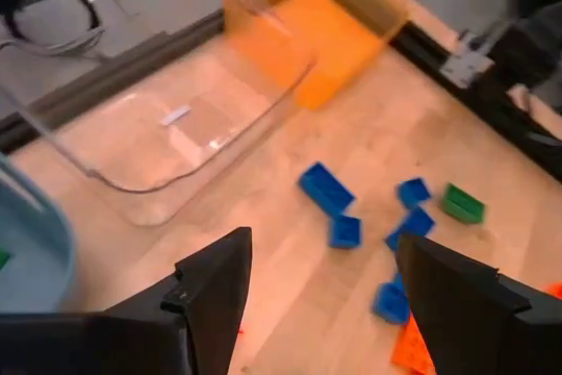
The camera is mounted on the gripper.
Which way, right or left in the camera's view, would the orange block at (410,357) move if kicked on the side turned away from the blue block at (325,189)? left
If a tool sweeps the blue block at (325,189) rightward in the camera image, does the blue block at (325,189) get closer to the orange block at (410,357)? yes
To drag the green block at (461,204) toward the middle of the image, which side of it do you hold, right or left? left
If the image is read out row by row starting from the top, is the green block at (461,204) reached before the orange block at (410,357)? yes
